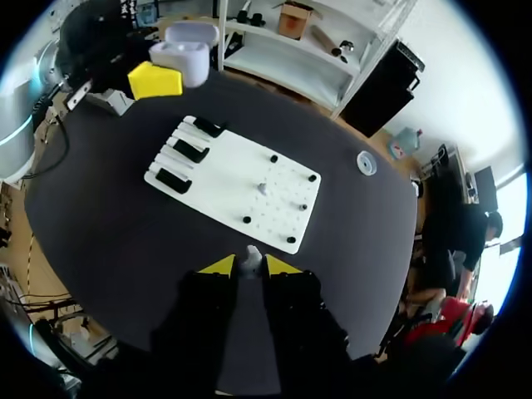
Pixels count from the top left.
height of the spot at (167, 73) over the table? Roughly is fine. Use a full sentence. Relative to the table, the height of the spot at (167, 73) is 8 in.
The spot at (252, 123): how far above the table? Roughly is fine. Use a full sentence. The spot at (252, 123) is 0 in above the table.
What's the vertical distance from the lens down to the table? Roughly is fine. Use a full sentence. The camera is 11 in above the table.
